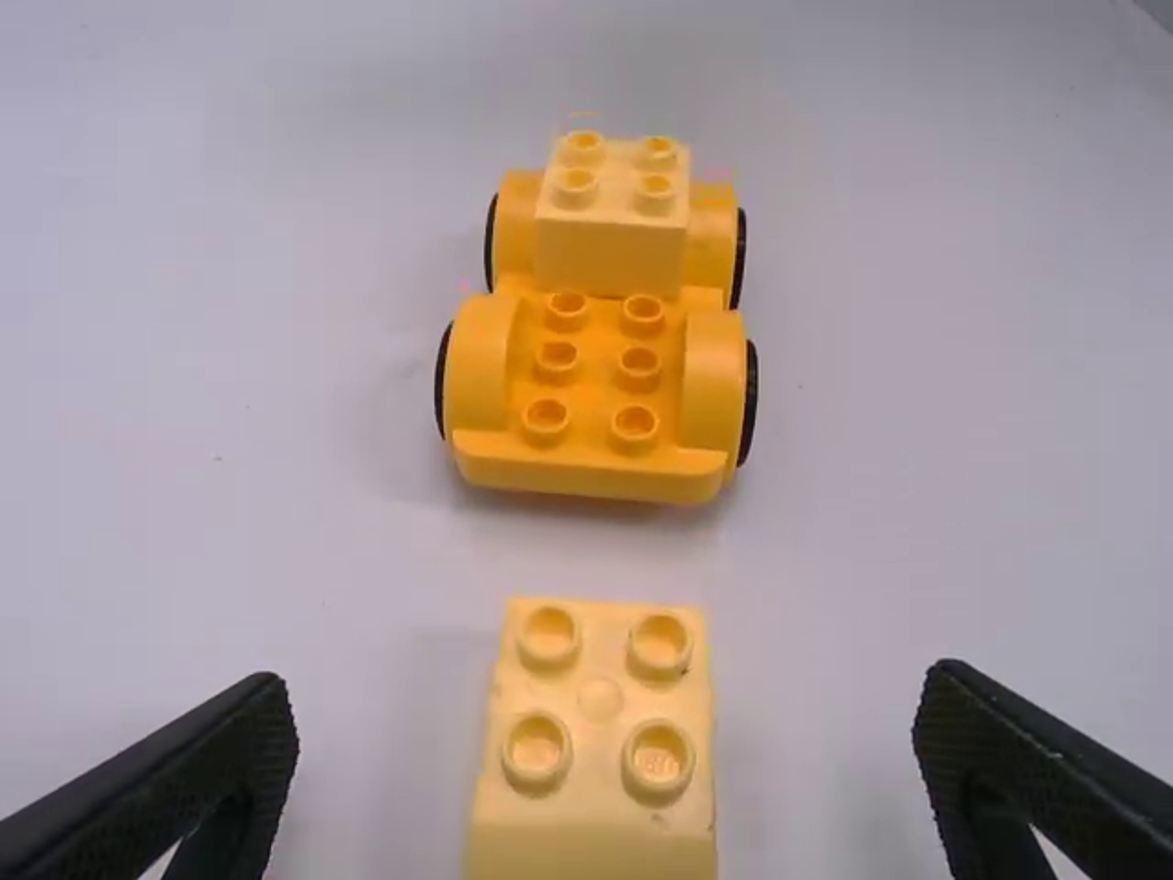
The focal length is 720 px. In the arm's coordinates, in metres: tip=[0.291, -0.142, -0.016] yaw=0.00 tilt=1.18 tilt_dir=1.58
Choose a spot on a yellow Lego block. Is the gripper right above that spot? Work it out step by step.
Yellow Lego block: pixel (596, 769)
Spot straight below the gripper: (607, 723)
Error right in the picture ≈ -0.001 m
Error up in the picture ≈ -0.006 m
Picture right, in the arm's axes = (cos(yaw), sin(yaw)) = (cos(0.00), sin(0.00)) = (1.000, 0.000)
Picture up, in the arm's axes = (-sin(yaw), cos(yaw)) = (0.000, 1.000)
Move = error right · picture right + error up · picture up = -0.001 · (1.000, 0.000) + (-0.006) · (0.000, 1.000) = (-0.001, -0.006) m
New position = tip + move = (0.291, -0.142) + (-0.001, -0.006) = (0.290, -0.148) m
Length of the move = √((-0.001)² + (-0.006)²) = 0.006 m
Lined up (within 0.02 m)? 0.006 < 0.02, so yes
